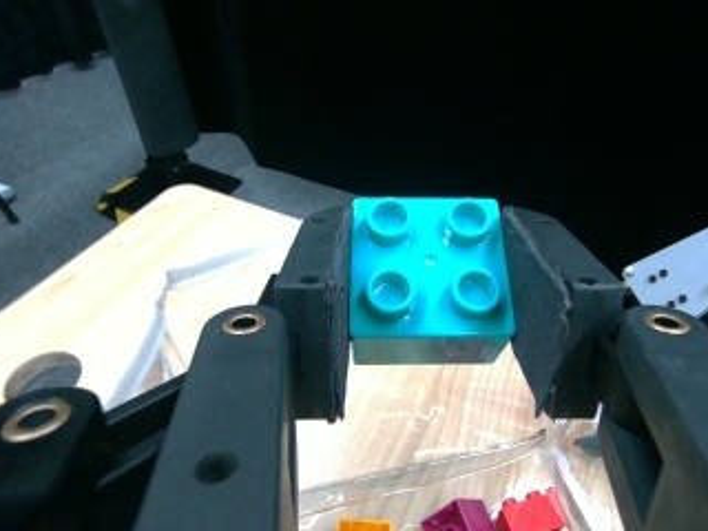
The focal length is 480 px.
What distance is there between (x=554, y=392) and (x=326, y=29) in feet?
3.821

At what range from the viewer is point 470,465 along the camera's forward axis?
0.325 m

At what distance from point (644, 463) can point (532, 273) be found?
0.039 m

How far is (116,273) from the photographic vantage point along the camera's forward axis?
458 millimetres

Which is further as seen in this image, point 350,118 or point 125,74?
point 125,74

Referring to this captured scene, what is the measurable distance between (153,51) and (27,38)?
4.227ft

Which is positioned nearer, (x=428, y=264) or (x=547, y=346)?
(x=547, y=346)

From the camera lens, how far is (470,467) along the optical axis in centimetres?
32.3

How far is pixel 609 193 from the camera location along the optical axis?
938 millimetres

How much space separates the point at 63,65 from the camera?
2389 millimetres

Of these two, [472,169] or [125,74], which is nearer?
[472,169]

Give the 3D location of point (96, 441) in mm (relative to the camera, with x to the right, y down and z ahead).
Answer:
(-32, 22, 64)

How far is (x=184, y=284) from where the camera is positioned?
0.184 m

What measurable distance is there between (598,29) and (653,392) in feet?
3.022

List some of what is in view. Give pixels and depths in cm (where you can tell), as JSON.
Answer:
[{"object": "clear bag", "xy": [450, 470]}, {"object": "teal brick", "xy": [430, 284], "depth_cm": 11.0}]

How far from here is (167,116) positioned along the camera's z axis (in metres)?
1.446

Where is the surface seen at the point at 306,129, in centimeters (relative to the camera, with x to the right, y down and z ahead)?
(-12.5, -36.8, 131.7)

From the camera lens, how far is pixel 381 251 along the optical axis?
4.61 inches
